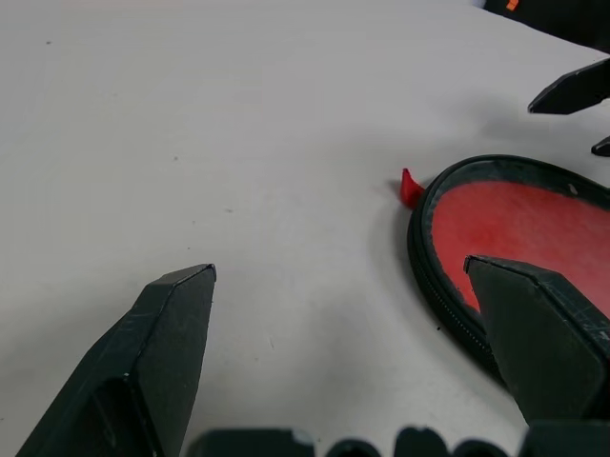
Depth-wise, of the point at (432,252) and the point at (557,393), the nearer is the point at (557,393).
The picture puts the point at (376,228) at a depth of 0.20m.
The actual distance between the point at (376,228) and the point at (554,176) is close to 0.14m.
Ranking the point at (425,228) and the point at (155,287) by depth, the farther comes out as the point at (425,228).
